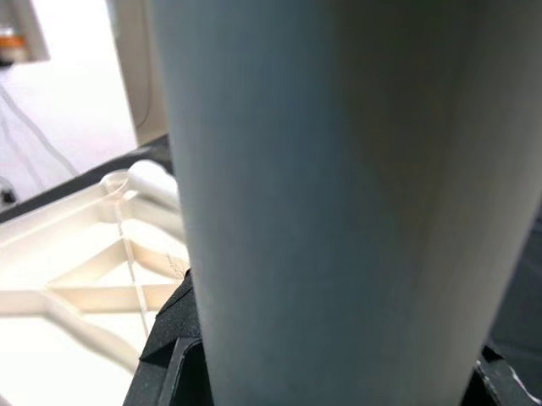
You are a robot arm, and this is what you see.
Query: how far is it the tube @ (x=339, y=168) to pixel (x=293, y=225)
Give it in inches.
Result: 0.4 inches
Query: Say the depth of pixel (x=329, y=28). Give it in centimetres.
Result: 4.3 centimetres
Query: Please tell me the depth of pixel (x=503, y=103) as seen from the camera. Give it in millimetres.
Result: 45 millimetres
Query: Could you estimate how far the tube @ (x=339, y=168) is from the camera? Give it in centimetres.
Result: 4.8 centimetres
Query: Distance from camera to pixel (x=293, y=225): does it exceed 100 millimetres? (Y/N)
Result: N
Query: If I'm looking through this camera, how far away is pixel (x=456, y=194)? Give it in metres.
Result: 0.049 metres
